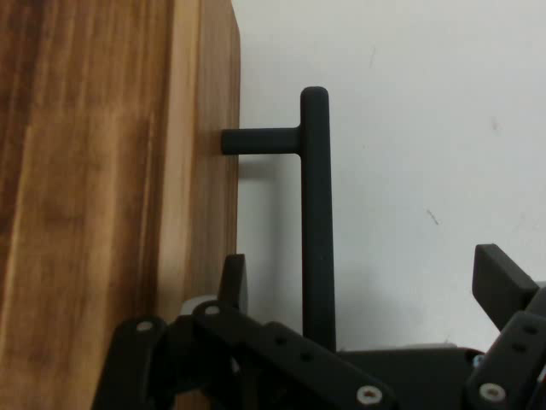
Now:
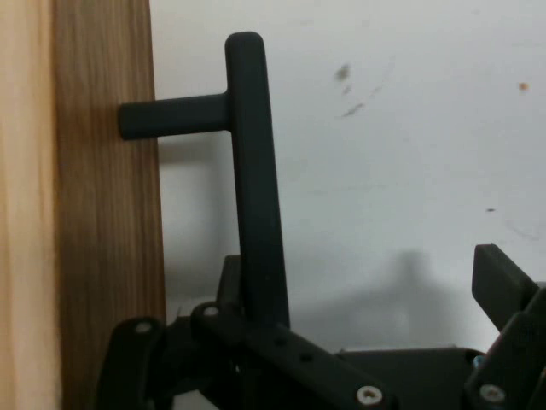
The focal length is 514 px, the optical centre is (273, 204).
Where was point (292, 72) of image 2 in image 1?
out of view
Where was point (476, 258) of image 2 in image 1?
on the gripper
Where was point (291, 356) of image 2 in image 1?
on the gripper
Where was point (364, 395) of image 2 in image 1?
on the gripper
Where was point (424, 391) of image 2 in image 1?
on the gripper
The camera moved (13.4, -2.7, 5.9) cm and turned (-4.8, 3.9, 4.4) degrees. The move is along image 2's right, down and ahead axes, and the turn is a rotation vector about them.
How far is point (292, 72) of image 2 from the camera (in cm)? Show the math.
Match in image 1: out of view, so can't triangulate
Estimated depth ≈ 23.2 cm
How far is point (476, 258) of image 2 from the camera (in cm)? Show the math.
Match in image 1: it moves with the camera, so can't triangulate
Estimated depth ≈ 17.8 cm
